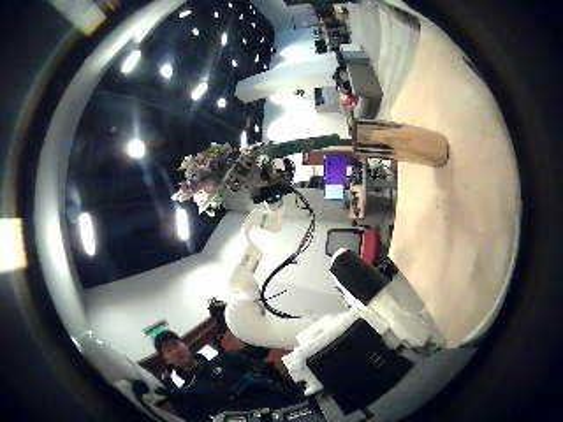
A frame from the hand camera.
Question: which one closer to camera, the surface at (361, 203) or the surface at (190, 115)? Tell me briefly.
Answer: I'd say the surface at (361, 203).

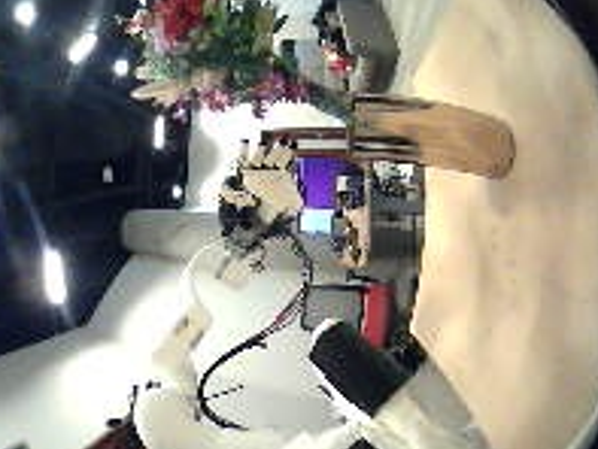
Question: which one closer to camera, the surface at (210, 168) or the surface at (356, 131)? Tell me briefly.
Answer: I'd say the surface at (356, 131).

